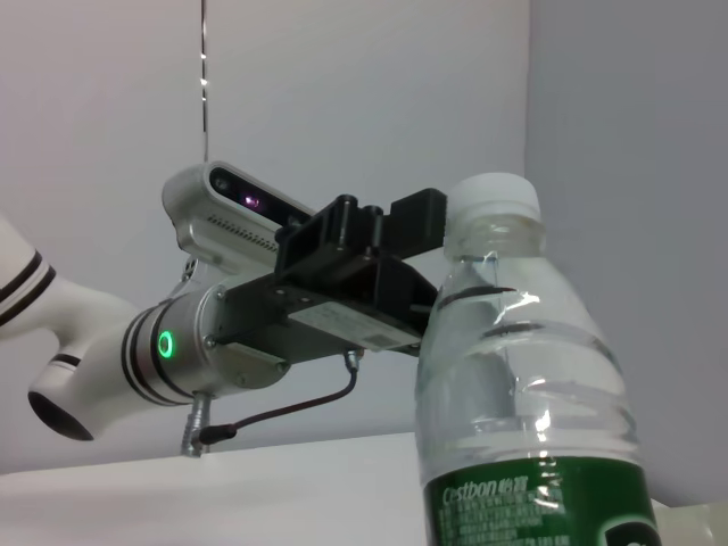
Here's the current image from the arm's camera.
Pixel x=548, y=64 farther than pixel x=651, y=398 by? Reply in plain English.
Approximately 14.1 centimeters.
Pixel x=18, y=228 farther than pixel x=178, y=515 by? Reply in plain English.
Approximately 9.1 centimeters.
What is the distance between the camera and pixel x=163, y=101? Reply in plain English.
It's roughly 71.7 centimeters from the lens.
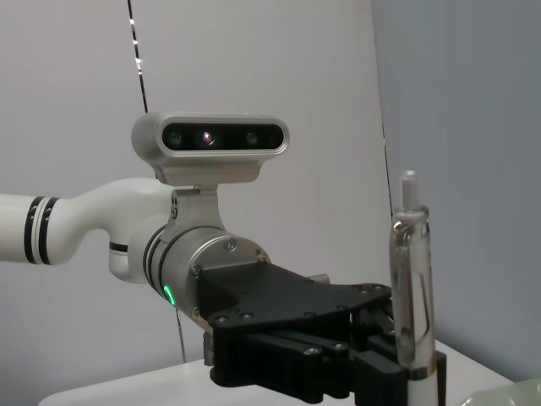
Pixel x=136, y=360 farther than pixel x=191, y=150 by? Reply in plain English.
Approximately 53.7 centimeters.
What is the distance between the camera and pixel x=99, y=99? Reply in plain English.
It's roughly 76.0 centimeters from the lens.
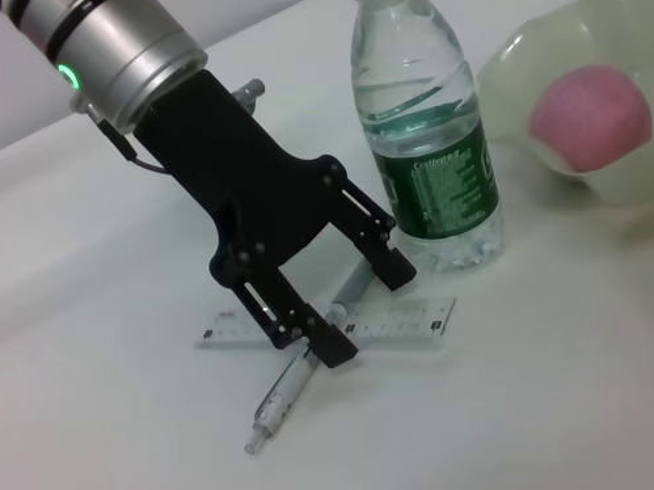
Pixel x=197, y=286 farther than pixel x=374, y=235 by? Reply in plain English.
Approximately 10.1 centimeters.
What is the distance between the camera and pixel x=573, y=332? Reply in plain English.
It's roughly 37.8 centimeters from the lens.
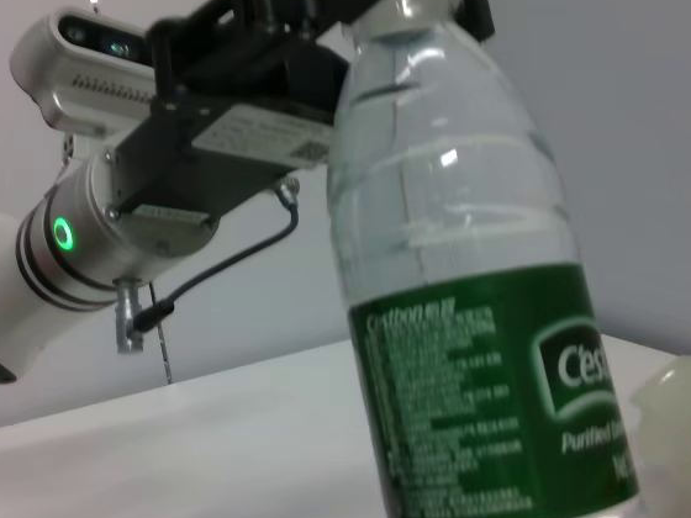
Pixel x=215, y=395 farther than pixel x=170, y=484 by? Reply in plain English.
Approximately 16.2 centimeters.
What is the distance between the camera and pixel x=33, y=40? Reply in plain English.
It's roughly 28.5 centimeters from the lens.
